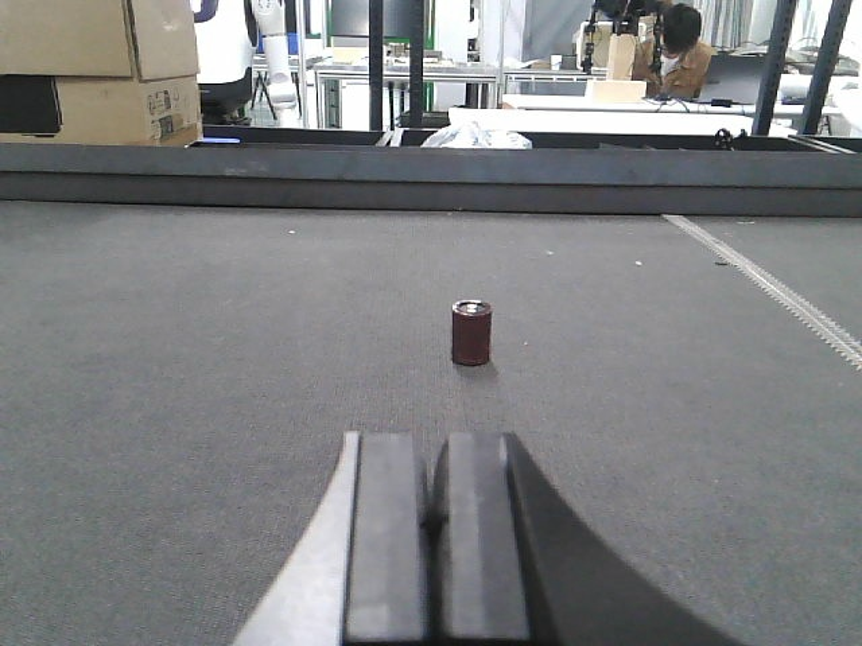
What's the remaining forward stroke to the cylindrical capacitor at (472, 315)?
About 0.339 m, forward only.
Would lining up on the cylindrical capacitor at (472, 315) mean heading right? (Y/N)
Y
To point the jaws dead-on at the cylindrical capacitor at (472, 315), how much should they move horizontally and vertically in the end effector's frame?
Shift 0.034 m to the right and 0.111 m down.
